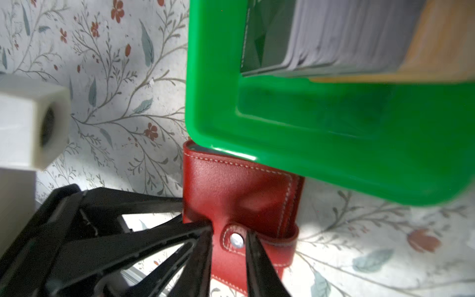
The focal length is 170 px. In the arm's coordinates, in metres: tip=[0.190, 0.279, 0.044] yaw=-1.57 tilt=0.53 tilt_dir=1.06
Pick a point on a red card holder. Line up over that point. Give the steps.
Red card holder: at (238, 193)
Going straight down, the gripper lands at: (235, 227)
Offset right in the picture ≈ 0.001 m
Offset up in the picture ≈ 0.021 m
Picture right, in the arm's axes = (cos(yaw), sin(yaw)) = (cos(-1.57), sin(-1.57)) = (0.001, -1.000)
Picture up, in the arm's axes = (-sin(yaw), cos(yaw)) = (1.000, 0.001)
Move = offset right · picture right + offset up · picture up = 0.001 · (0.001, -1.000) + 0.021 · (1.000, 0.001) = (0.021, -0.001) m
Goal = tip + move = (0.190, 0.279) + (0.021, -0.001) = (0.211, 0.278) m
Distance to move = √(0.021² + (-0.001)²) = 0.021 m
Lined up before moving (within 0.02 m)? 0.021 ≥ 0.02, so no
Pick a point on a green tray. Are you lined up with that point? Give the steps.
Green tray: at (385, 140)
Going straight down, the gripper lands at: (235, 227)
Offset right in the picture ≈ 0.069 m
Offset up in the picture ≈ 0.055 m
Picture right, in the arm's axes = (cos(yaw), sin(yaw)) = (cos(-1.57), sin(-1.57)) = (0.001, -1.000)
Picture up, in the arm's axes = (-sin(yaw), cos(yaw)) = (1.000, 0.001)
Move = offset right · picture right + offset up · picture up = 0.069 · (0.001, -1.000) + 0.055 · (1.000, 0.001) = (0.055, -0.069) m
Goal = tip + move = (0.190, 0.279) + (0.055, -0.069) = (0.245, 0.210) m
Distance to move = √(0.055² + (-0.069)²) = 0.088 m
Lined up (within 0.02 m)? 0.088 ≥ 0.02, so no
